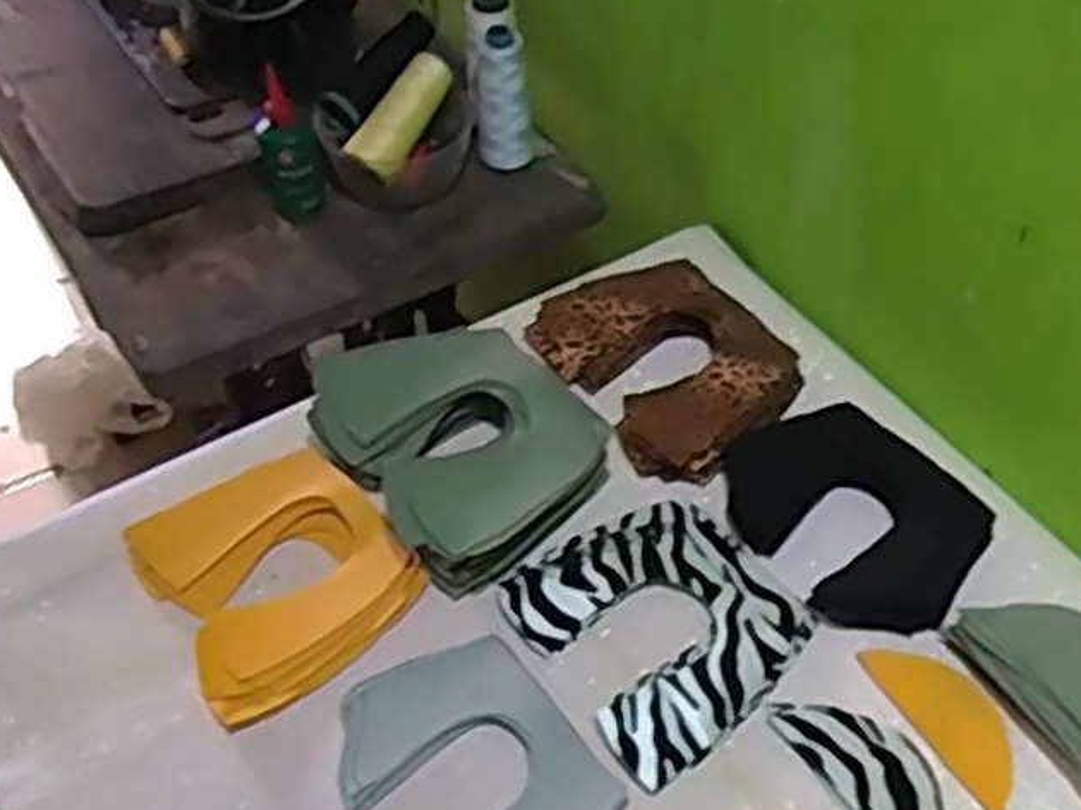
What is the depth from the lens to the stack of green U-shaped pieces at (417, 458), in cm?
73.6
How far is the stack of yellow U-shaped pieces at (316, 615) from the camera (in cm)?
69.3
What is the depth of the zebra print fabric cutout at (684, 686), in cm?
67.8
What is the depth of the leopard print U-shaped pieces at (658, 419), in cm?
80.0
